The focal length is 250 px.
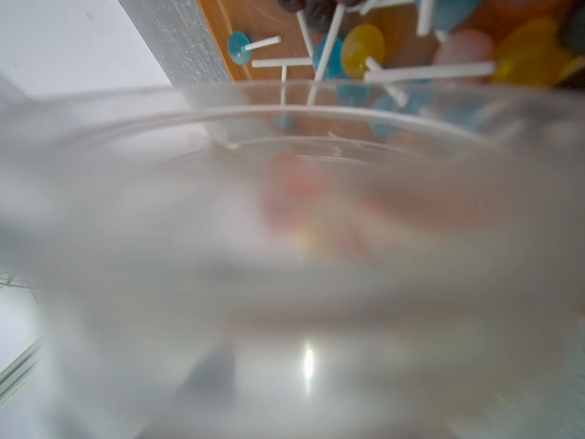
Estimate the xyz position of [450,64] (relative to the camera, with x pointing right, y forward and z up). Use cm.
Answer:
(4.5, 7.0, 4.1)

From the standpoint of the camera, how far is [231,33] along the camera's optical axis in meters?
0.152

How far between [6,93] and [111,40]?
0.149 m

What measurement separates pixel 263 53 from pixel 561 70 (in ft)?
0.426

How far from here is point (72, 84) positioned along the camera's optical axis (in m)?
0.365

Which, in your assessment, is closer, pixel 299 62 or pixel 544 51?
pixel 544 51

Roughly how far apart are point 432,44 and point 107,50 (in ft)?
1.557

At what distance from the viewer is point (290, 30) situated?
0.374 ft

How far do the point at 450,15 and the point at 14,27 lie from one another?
1.555 ft

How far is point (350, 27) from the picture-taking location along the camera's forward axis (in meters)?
0.086

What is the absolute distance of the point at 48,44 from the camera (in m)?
0.322

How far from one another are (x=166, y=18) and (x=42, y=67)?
0.246 metres

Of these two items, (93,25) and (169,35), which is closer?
(169,35)

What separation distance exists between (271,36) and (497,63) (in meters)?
0.104

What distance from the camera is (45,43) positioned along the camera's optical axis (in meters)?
0.320

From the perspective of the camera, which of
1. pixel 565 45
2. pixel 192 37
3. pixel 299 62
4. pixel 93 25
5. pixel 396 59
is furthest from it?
pixel 93 25

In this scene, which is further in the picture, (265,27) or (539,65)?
(265,27)

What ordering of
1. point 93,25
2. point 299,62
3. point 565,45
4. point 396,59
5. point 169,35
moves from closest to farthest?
point 565,45 < point 396,59 < point 299,62 < point 169,35 < point 93,25

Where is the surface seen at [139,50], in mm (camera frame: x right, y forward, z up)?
(-244, 390, 253)

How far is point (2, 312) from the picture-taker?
48.8cm

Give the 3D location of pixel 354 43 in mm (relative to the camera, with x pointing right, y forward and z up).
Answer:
(22, 86, 58)

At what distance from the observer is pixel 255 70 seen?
16.1 cm

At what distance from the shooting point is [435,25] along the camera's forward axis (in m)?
0.065
